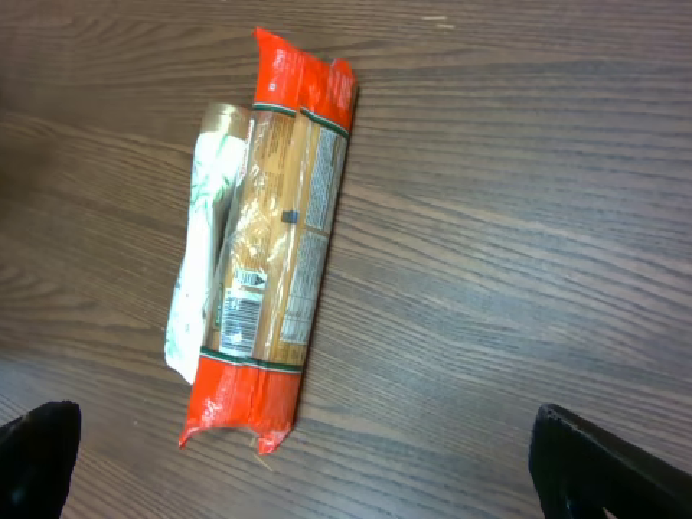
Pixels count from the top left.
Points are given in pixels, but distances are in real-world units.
Pixel 120,90 lies at a distance from pixel 278,74 of about twenty-three centimetres.
For pixel 120,90 versus pixel 577,475, the deeper object is pixel 120,90.
Measured from the camera, pixel 351,123 is thirty-seven centimetres away.
When pixel 110,85 and pixel 278,74 are compared by distance to the camera, the closer is pixel 278,74.
The distance between the lens and pixel 116,414 is thirty-nine centimetres.
As the crow flies, pixel 351,123 to pixel 116,414 is thirty-two centimetres.
